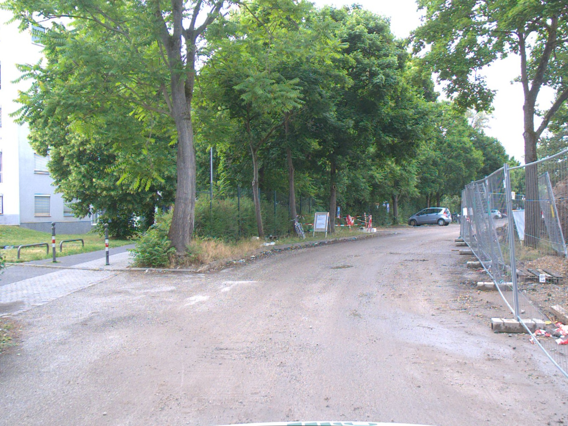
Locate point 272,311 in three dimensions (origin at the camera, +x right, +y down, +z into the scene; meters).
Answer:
(-0.17, 1.41, 8.63)

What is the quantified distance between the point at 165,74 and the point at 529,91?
9521mm

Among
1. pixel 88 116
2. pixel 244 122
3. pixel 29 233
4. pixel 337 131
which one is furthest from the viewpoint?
pixel 29 233

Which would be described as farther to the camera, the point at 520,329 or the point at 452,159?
the point at 452,159

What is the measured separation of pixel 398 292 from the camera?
10.3m

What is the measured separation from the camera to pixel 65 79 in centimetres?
1581

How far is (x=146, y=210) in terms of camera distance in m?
33.6

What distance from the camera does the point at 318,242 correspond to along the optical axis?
2362 cm

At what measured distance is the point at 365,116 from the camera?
994 inches

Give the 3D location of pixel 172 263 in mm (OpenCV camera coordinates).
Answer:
(-2727, 1185, 14177)

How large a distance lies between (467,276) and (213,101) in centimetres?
971

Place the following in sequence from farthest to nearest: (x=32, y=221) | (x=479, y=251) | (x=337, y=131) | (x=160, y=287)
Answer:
(x=32, y=221), (x=337, y=131), (x=479, y=251), (x=160, y=287)

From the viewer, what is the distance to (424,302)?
9326 millimetres

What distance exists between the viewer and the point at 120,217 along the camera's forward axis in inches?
1250

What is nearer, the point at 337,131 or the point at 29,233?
the point at 337,131

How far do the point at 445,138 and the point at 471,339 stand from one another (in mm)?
58839

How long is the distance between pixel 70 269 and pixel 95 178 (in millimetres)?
15134

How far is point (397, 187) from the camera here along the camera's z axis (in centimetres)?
5088

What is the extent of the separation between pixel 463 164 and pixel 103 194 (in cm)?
4764

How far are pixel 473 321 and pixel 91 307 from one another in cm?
584

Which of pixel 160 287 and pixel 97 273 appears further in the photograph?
pixel 97 273

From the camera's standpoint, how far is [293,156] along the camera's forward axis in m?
23.6

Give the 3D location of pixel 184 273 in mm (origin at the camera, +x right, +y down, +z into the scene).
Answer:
(-2324, 1345, 13419)
